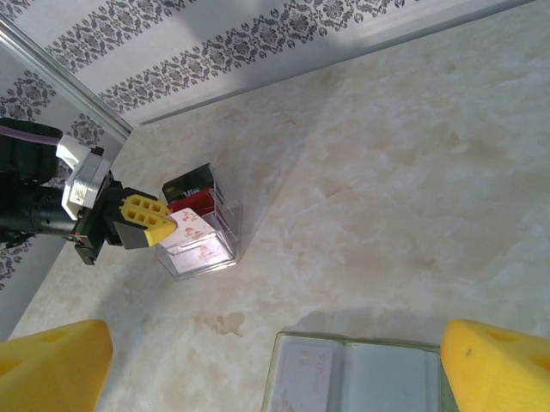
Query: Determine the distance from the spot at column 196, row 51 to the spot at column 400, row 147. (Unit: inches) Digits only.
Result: 17.6
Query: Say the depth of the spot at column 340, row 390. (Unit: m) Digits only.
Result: 0.275
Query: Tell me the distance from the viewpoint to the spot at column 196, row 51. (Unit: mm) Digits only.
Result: 637
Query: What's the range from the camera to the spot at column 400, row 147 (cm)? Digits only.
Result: 38.9
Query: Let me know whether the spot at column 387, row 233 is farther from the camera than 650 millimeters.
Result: No
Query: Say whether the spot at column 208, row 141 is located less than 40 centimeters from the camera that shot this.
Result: No
